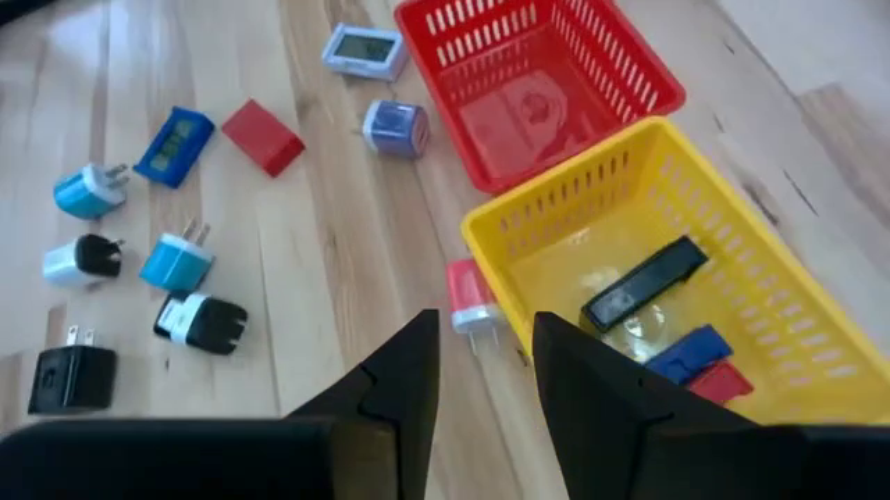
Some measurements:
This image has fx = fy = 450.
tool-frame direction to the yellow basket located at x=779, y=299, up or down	Down.
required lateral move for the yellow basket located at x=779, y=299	Right.
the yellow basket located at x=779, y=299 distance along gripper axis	7.9 cm.
